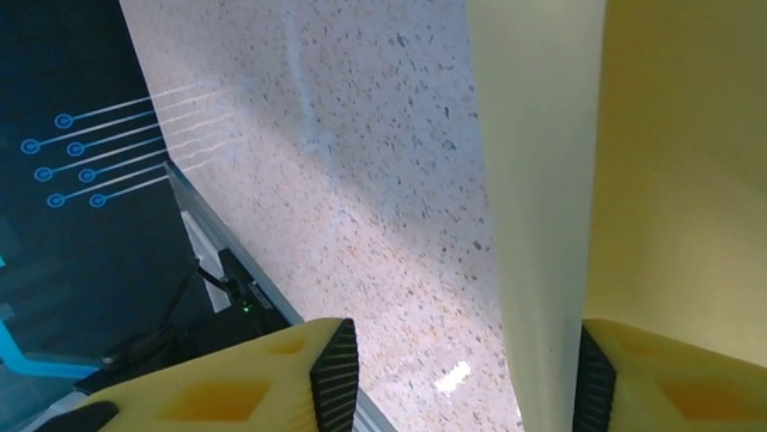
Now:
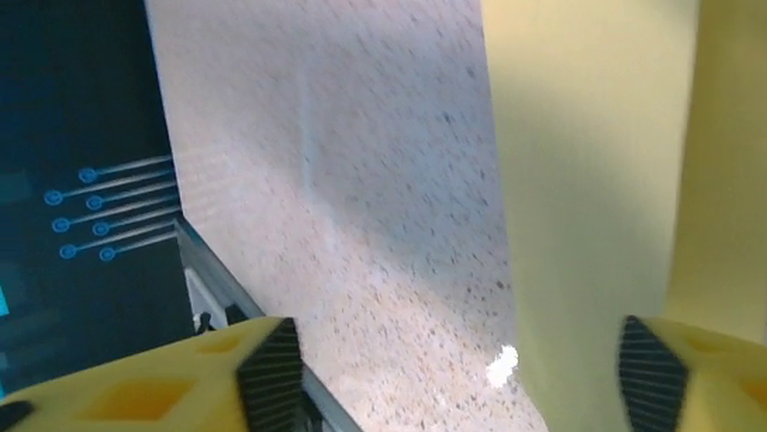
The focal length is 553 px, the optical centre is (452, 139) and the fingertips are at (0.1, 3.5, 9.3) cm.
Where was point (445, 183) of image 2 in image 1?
[405, 122]
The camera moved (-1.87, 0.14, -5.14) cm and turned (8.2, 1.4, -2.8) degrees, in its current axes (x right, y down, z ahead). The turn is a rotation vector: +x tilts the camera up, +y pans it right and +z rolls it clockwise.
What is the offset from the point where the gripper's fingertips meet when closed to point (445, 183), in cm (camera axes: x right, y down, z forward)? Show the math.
Same point in image 1: (405, 122)
Lens distortion: small
Without the rotation = (405, 122) rotated by (-8.2, -1.4, 2.8) degrees = (390, 199)
Shift in x = 390 − 445 = -55 px
Pixels from centre = 390 − 452 = -62 px
Depth = (focal length × move right − pixels from centre × move ahead) / shift = (553 × (-1.87) − (-62) × (-5.14)) / (-55) = (-1034.11 − 318.68) / (-55) = -1352.79 / (-55) = 24.6 cm
Right of the camera = (x − centre x) × depth / focal length = (445 − 452) × 24.6 / 553 = -0.3 cm
Down from the camera = (y − centre y) × depth / focal length = (183 − 139) × 24.6 / 553 = 2.0 cm
Offset = (right, down, depth) − fingertips = (-0.3, 2.0, 24.6) − (0.1, 3.5, 9.3) = (-0.4, -1.5, 15.3) cm
Between the fingers? no
